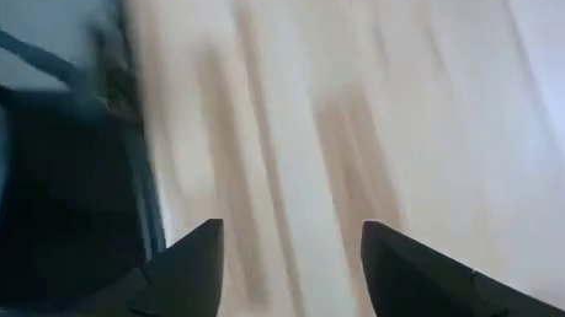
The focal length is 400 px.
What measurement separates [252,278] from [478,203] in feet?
0.516

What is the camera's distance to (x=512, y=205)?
0.242 metres

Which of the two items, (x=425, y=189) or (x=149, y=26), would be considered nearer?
(x=425, y=189)

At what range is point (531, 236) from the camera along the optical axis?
0.237m

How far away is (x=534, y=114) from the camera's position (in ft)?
0.807

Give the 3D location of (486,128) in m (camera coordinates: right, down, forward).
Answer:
(0.125, -0.018, 0.253)

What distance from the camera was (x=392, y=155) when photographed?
0.270 m

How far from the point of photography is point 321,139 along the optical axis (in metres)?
0.287

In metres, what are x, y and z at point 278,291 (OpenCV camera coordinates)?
(-0.003, 0.094, 0.280)

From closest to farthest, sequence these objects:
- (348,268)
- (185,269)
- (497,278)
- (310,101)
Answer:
1. (185,269)
2. (497,278)
3. (348,268)
4. (310,101)

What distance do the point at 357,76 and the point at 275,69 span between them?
0.064m

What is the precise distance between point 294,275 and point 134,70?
0.735 feet

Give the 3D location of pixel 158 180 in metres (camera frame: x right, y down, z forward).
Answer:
(-0.105, 0.018, 0.330)

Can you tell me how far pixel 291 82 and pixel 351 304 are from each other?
0.531 ft

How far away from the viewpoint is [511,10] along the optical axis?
0.260m

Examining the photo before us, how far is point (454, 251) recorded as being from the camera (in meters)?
0.248

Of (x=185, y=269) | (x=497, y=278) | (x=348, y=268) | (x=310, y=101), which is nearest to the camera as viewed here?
(x=185, y=269)

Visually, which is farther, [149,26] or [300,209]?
[149,26]

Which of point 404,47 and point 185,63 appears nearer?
point 404,47

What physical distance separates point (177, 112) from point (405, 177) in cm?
18.8

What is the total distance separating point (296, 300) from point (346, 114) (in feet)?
0.439

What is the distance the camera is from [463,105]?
26.0 cm

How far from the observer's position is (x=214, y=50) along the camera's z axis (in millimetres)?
330
